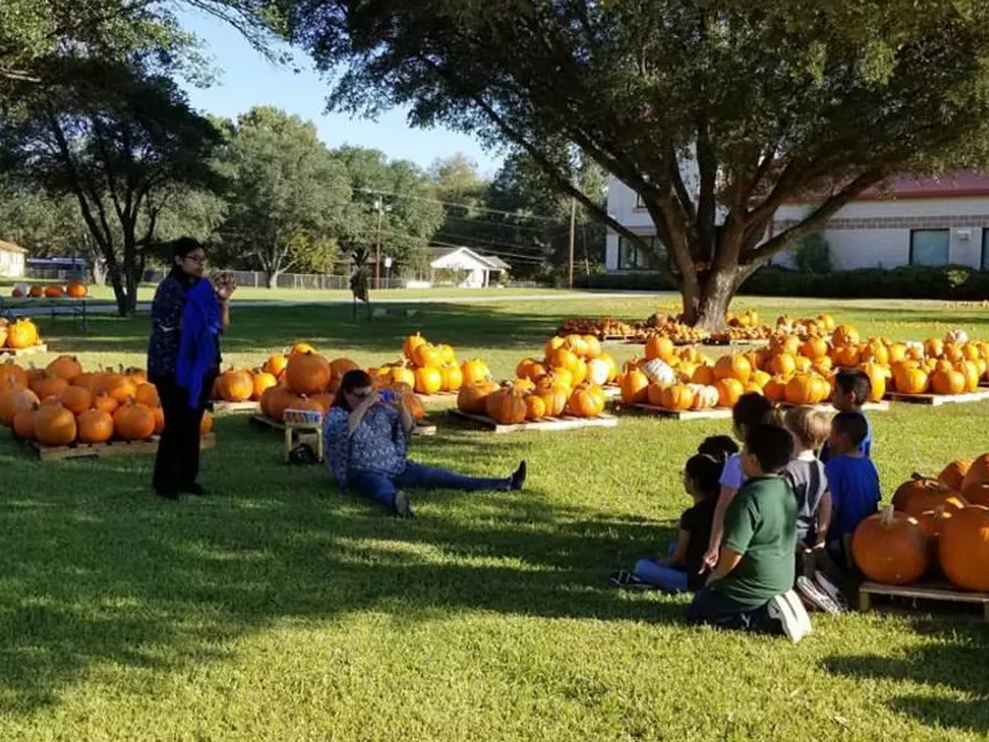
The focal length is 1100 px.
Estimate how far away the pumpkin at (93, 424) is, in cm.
893.8
